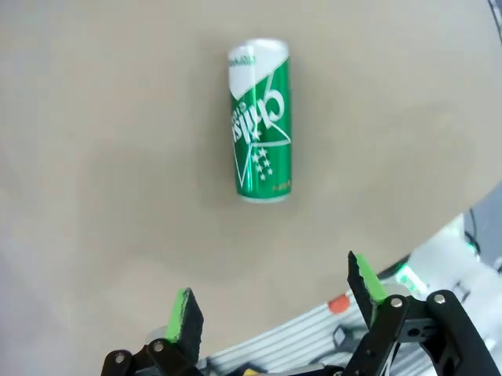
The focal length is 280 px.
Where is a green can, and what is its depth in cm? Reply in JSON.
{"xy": [260, 121], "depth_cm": 22.2}
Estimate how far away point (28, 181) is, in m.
0.245
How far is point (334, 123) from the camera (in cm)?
28.2
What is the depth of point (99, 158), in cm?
25.5
